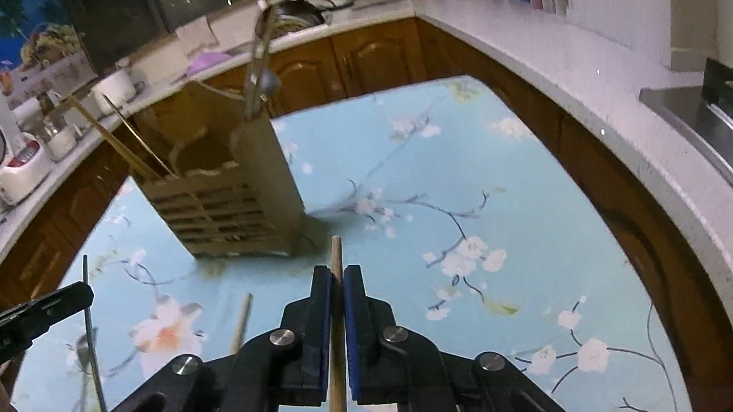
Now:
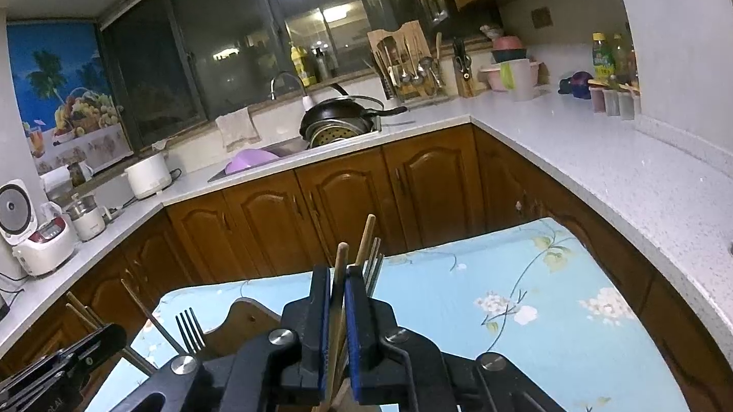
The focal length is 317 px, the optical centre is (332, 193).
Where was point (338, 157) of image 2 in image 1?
[289, 49]
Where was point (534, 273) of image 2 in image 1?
[443, 106]
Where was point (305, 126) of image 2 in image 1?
[259, 24]
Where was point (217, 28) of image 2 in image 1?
out of view
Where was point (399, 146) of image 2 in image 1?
[347, 37]
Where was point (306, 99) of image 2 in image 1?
[261, 3]
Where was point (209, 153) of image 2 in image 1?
[171, 63]
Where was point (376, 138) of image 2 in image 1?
[325, 30]
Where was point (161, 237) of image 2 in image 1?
[128, 142]
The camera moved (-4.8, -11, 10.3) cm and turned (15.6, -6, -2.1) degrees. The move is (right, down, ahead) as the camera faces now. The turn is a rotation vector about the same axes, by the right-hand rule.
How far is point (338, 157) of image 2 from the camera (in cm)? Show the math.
Match in image 1: (289, 49)
Lens distortion: too large to triangulate
Depth ≈ 118.6 cm
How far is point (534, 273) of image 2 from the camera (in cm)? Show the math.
Match in image 1: (443, 106)
Lens distortion: too large to triangulate
Depth ≈ 35.1 cm
